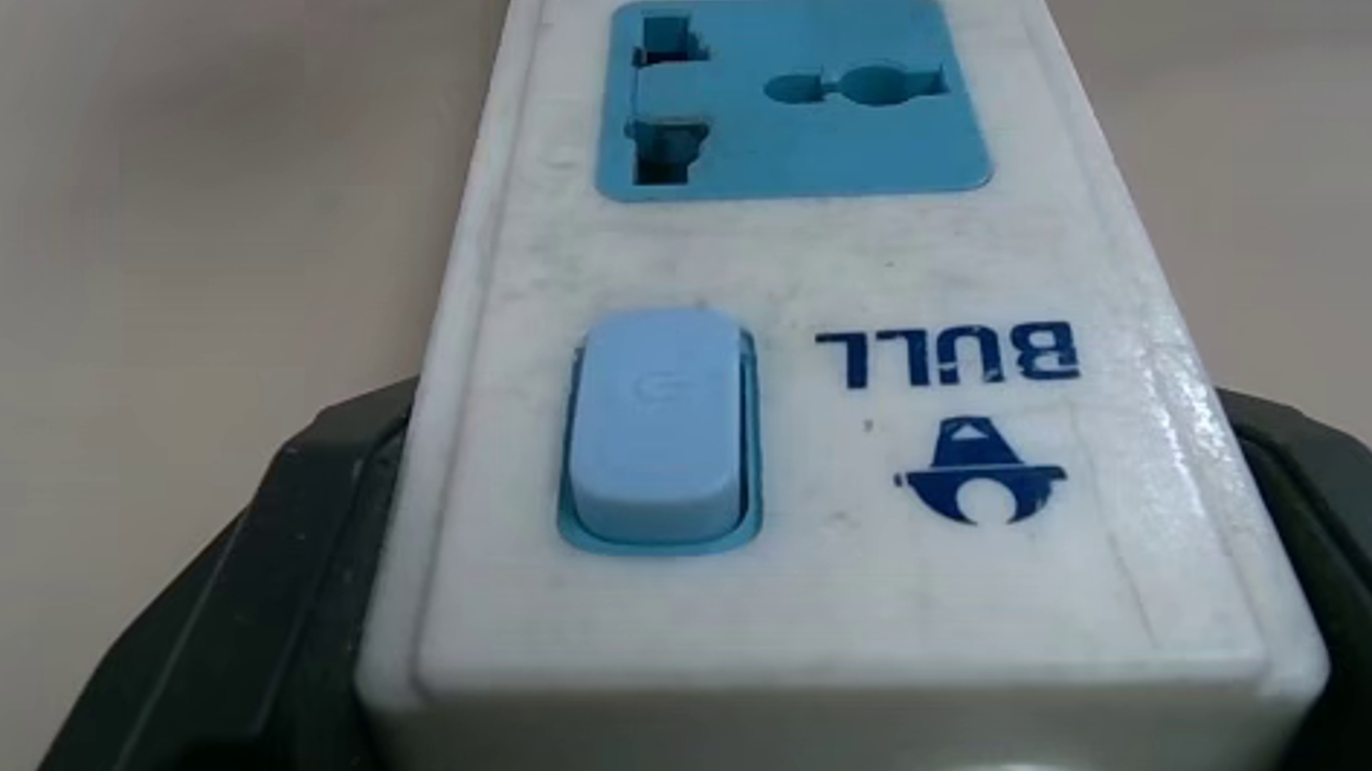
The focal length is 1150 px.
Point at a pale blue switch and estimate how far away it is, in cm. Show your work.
Position in the image: (659, 424)
Endpoints: (572, 426), (744, 426)
Apparent span = 744 − 572 = 172 px
Real span ≈ 1.1 cm
Depth = focal length × real span ÷ apparent span = 1150 × 1.1 ÷ 172 = 7.4 cm
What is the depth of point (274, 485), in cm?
7.6
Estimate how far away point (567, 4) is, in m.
0.12
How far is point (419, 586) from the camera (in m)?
0.07
